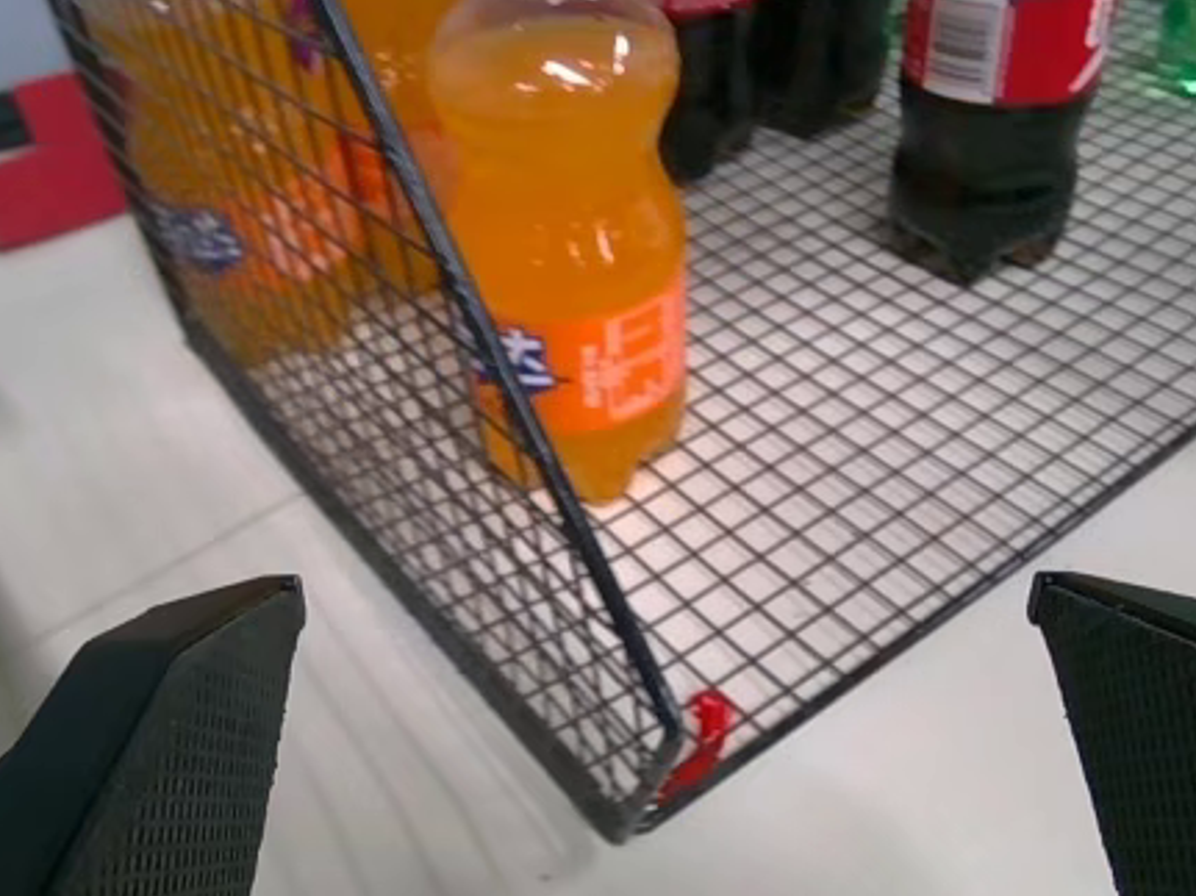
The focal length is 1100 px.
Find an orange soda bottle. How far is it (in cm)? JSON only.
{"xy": [553, 67], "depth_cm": 23.4}
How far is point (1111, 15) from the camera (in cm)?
31.3
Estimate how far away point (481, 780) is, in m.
0.250
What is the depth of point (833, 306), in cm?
37.0
